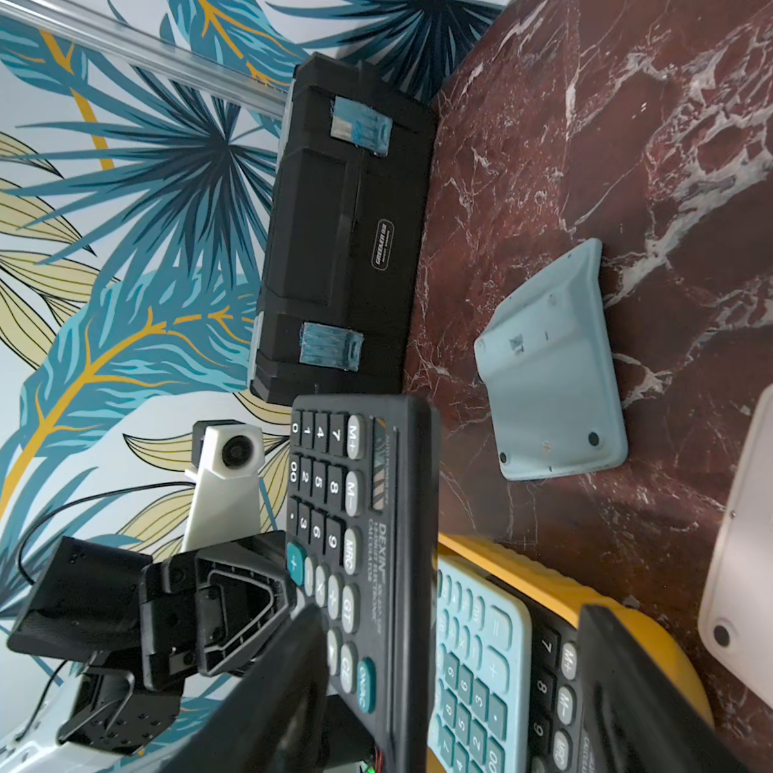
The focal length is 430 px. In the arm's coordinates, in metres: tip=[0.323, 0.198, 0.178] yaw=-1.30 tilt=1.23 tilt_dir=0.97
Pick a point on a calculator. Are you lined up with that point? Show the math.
Calculator: pixel (364, 441)
Spot straight below the gripper: (449, 627)
Offset right in the picture: about -0.074 m
Offset up in the picture: about 0.053 m
Picture right, in the arm's axes = (cos(yaw), sin(yaw)) = (cos(-1.30), sin(-1.30)) = (0.267, -0.964)
Picture up, in the arm's axes = (-sin(yaw), cos(yaw)) = (0.964, 0.267)
Move = offset right * picture right + offset up * picture up = -0.074 * (0.267, -0.964) + 0.053 * (0.964, 0.267) = (0.031, 0.085) m
New position = tip + move = (0.323, 0.198) + (0.031, 0.085) = (0.354, 0.283) m
Length of the move = sqrt(0.031^2 + 0.085^2) = 0.090 m
Lined up (within 0.02 m)? 0.090 >= 0.02, so no
